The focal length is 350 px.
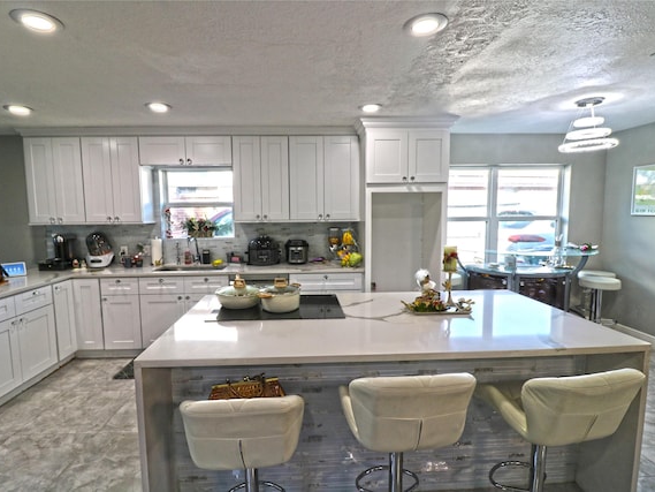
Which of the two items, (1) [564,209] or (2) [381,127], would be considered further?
(1) [564,209]

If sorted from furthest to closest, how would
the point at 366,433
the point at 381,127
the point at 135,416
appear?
1. the point at 381,127
2. the point at 135,416
3. the point at 366,433

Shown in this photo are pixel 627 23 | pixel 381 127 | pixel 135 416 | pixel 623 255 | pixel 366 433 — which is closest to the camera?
pixel 366 433

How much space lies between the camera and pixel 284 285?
2095 millimetres

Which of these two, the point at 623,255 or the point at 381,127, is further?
the point at 623,255

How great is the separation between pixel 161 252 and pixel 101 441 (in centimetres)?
214

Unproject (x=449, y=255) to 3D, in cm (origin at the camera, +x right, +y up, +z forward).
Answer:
(72, -5, 208)

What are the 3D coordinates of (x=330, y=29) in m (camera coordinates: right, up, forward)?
(0.02, 1.07, 1.73)

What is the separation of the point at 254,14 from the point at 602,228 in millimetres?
4913

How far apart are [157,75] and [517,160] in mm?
4133

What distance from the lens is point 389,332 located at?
170 centimetres

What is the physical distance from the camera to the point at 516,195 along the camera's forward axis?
15.1ft

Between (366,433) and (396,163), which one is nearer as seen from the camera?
(366,433)

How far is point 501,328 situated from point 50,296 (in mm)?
3741

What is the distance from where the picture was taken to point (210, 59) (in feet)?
6.62

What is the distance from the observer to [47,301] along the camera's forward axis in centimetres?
315

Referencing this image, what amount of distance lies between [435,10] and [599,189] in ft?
13.7

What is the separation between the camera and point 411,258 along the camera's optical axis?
397 centimetres

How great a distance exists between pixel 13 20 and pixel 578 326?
122 inches

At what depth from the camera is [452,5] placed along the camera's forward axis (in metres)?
1.56

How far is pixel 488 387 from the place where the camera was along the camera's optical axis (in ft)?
5.52

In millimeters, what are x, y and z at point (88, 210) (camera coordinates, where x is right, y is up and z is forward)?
(-2591, 386, 3696)

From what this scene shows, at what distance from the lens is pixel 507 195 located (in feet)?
15.0
